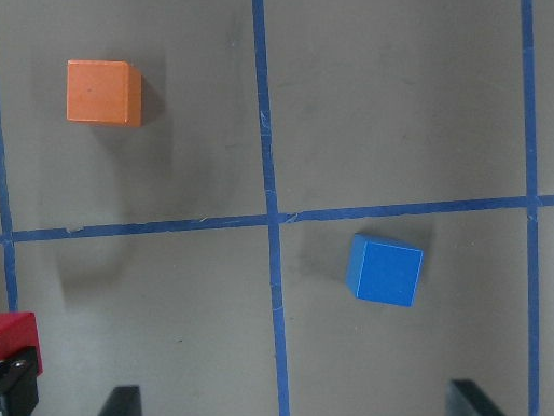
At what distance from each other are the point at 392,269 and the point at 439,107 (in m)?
0.155

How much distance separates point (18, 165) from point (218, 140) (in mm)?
184

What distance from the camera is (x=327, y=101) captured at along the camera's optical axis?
1.486ft

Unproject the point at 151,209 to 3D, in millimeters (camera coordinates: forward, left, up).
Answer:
(455, 115, -1)

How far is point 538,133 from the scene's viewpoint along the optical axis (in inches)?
18.19

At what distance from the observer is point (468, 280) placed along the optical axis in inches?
18.55

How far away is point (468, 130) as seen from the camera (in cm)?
46.0

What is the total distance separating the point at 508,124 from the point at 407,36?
0.120 metres

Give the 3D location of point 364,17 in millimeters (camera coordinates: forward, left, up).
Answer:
(448, -77, 168)

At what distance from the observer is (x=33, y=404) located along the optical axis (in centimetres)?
31.4

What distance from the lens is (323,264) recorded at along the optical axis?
46.5 centimetres

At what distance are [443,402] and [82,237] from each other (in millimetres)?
372

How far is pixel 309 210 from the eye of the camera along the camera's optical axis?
18.12 inches

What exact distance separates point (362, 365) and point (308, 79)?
0.270 metres

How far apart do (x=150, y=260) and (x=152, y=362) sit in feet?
0.321

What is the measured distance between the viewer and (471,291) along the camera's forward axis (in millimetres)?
472

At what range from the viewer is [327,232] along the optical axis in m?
0.463

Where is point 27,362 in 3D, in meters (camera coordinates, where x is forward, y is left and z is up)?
(0.326, 0.166, -0.103)
